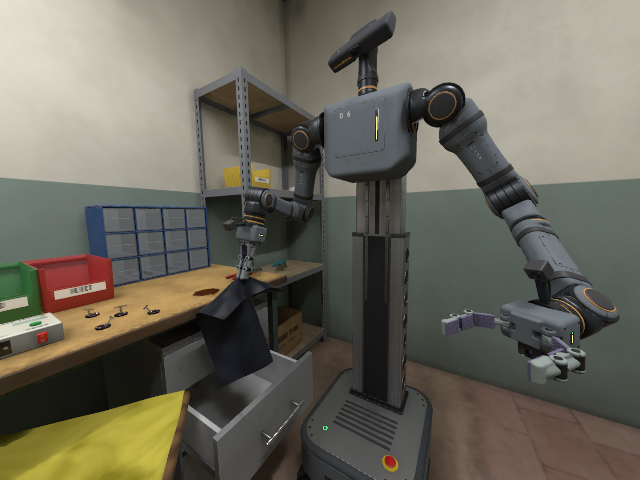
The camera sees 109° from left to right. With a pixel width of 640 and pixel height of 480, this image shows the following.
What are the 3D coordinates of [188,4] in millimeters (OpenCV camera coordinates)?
(-696, -1246, 1219)

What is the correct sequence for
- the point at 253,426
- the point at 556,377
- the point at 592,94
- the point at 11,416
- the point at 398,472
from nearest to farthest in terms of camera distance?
the point at 556,377 → the point at 253,426 → the point at 398,472 → the point at 11,416 → the point at 592,94

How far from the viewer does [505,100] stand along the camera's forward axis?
3.936ft

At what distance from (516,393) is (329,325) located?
47.48 inches

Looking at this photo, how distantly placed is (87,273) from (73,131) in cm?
54.7

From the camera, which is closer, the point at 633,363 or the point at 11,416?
the point at 11,416

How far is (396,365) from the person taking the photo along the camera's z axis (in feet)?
2.888

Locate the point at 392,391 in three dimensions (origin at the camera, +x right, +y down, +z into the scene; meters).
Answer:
(0.283, 0.592, 0.899)

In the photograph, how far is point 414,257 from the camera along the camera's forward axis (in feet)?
4.954

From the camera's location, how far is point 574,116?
107.9 centimetres

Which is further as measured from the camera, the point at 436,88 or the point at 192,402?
the point at 192,402

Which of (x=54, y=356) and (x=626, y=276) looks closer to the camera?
(x=54, y=356)

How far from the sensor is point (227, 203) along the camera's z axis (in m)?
1.474

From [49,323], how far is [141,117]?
38.68 inches

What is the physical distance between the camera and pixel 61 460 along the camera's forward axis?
0.400 m

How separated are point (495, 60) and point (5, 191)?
214.7 centimetres

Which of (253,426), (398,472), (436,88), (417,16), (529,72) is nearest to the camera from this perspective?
(436,88)

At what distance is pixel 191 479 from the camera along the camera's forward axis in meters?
0.709

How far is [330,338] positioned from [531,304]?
67.35 inches

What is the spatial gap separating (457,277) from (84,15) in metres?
2.121

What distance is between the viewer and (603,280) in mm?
1083

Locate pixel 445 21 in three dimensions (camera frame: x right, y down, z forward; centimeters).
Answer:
(70.8, -123.2, 129.9)

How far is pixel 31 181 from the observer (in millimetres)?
800
